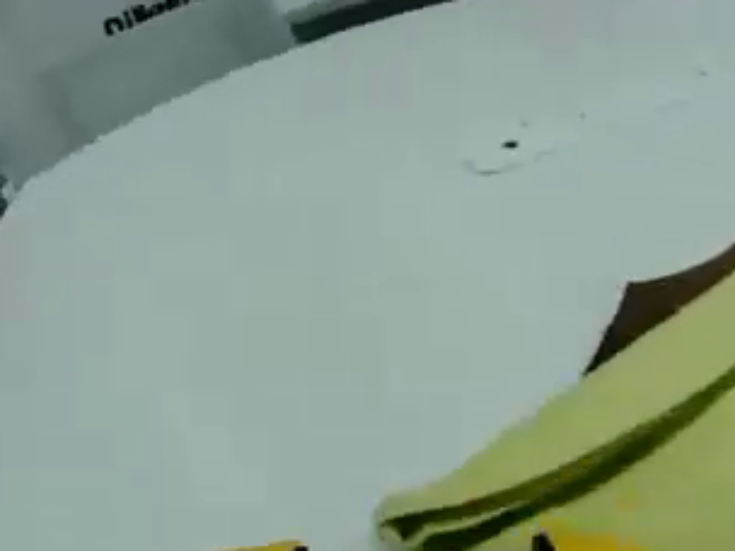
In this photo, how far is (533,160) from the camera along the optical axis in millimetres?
290

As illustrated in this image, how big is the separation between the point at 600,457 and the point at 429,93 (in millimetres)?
370

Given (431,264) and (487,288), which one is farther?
(431,264)

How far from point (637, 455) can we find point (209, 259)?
0.822 feet

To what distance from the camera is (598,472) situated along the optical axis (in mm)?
125

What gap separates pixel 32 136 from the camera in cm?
178.9

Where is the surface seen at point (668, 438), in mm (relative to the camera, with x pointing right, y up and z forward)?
(90, -48, 128)

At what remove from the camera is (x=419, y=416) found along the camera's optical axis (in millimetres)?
171

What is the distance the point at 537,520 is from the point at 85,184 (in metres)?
0.590

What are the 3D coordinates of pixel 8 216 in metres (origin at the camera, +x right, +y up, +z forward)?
(-0.506, 0.093, 0.591)

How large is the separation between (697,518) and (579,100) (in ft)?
1.056

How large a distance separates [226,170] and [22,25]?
7.167 feet

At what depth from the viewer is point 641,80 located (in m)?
0.361

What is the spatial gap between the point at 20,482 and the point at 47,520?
1.50 inches

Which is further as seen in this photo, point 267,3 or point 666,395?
point 267,3

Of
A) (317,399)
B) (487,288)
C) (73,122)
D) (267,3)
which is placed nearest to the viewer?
(317,399)

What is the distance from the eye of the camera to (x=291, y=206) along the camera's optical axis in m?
0.322

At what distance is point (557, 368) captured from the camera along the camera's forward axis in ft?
0.558

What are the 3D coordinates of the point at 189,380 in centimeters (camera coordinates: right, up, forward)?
(-8.1, -4.6, 21.9)

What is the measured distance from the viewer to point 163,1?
6.470ft

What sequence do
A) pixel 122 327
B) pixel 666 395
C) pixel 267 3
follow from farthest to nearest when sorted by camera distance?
pixel 267 3 > pixel 122 327 > pixel 666 395

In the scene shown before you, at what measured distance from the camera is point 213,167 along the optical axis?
42.3cm

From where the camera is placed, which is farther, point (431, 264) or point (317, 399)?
point (431, 264)
